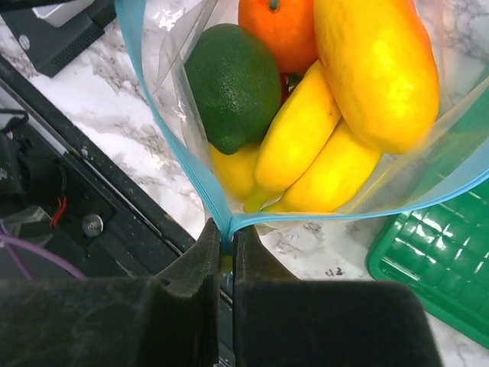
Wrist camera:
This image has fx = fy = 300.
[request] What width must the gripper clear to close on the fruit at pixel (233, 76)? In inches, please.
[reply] The fruit at pixel (233, 76): about 2.2 in.
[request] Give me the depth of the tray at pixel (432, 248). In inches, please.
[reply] The camera is 13.3 in from the tray at pixel (432, 248).
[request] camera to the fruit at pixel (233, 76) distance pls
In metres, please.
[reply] The depth is 0.172 m.
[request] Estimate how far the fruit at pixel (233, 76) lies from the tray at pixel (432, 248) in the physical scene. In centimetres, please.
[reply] Best guess: 30.6 cm.
